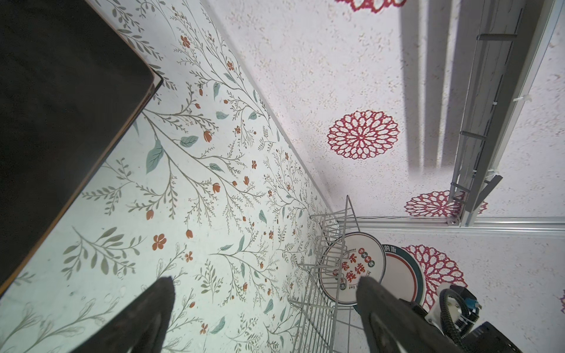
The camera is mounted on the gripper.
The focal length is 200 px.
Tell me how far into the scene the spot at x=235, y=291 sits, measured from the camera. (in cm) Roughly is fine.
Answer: 31 cm from the camera.
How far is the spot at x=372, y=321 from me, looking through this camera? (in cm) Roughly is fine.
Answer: 9 cm or so.
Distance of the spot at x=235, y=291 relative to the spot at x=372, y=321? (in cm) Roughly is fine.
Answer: About 27 cm apart.
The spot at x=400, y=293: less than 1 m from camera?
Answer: yes
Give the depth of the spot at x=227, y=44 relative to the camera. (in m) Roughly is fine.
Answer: About 0.36 m from the camera.
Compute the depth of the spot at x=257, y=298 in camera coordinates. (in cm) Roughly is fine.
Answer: 36 cm from the camera.
